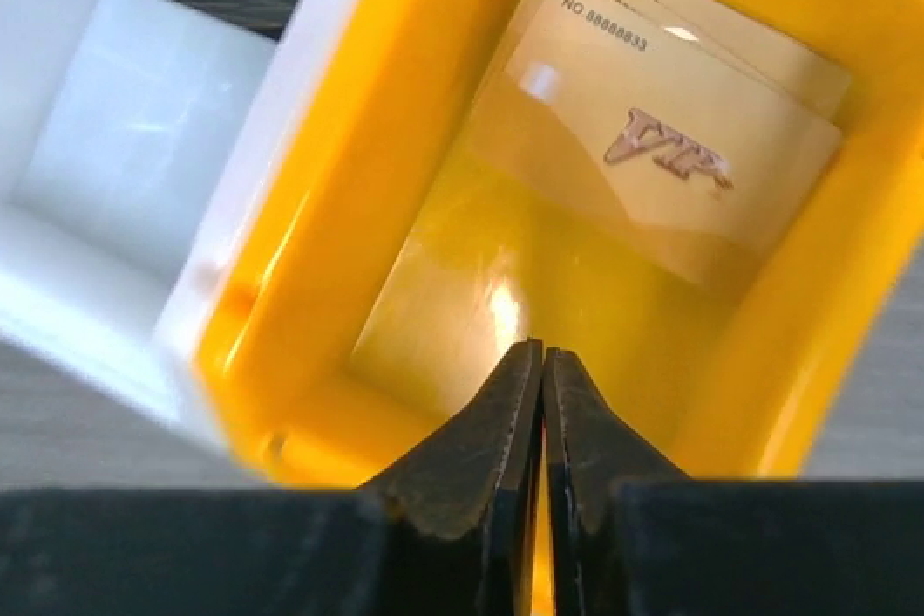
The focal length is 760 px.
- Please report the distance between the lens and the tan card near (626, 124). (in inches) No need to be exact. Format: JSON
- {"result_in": 8}
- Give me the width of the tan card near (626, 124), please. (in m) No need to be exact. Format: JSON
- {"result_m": 0.05}
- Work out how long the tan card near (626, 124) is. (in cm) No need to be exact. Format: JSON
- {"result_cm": 9}
